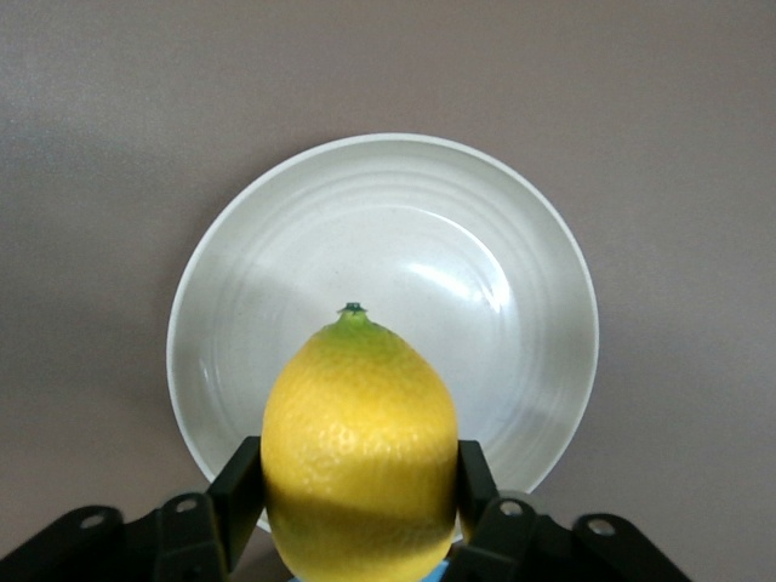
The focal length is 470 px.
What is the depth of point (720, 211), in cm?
26.2
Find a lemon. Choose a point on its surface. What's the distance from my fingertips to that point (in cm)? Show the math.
Where the fingertips would meet: at (362, 474), depth ≈ 16.4 cm
Lemon: at (359, 433), depth ≈ 12.1 cm
Forward = object depth - fingertip depth = 12.1 - 16.4 = -4.3 cm
Right of the fingertips ≈ 0.2 cm
Down from the fingertips ≈ -2.7 cm
Straight-line distance = √(forward² + right² + down²) = √((-4.3)² + 0.2² + (-2.7)²) = 5.1 cm
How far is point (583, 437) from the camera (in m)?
0.268
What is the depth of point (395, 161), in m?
0.207
